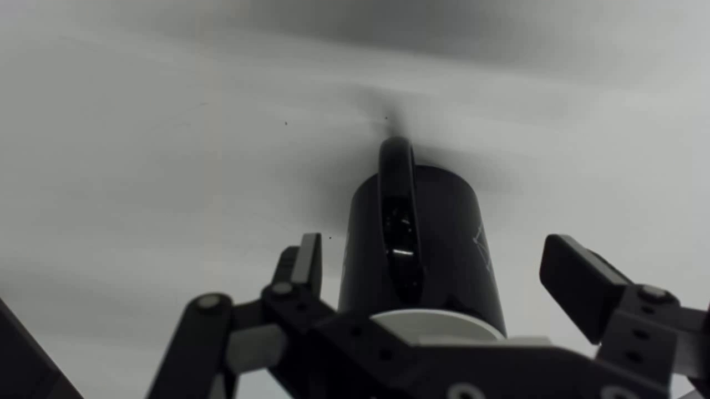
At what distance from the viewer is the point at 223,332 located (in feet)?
0.316

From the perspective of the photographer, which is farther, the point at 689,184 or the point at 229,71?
the point at 689,184

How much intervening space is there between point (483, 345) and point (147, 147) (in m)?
0.232

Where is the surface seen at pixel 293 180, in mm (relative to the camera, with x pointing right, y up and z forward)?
(-41, 13, 264)

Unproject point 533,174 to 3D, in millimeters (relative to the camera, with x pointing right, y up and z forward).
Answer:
(107, 16, 247)

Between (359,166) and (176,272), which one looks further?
(176,272)

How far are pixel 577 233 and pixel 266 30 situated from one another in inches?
9.29

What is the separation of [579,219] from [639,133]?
0.068 meters

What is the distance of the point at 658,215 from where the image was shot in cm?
26.3

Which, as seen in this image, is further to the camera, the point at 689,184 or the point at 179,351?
the point at 689,184

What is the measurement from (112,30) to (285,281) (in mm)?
170

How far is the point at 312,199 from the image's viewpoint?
10.76 inches

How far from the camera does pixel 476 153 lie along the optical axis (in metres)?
0.239

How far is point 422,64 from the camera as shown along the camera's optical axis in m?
0.204

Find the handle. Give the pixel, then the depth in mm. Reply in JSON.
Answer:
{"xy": [396, 177], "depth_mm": 180}

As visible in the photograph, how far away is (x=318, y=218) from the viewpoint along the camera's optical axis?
286 millimetres

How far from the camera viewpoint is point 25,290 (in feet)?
1.235

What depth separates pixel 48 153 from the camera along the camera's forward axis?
0.261m
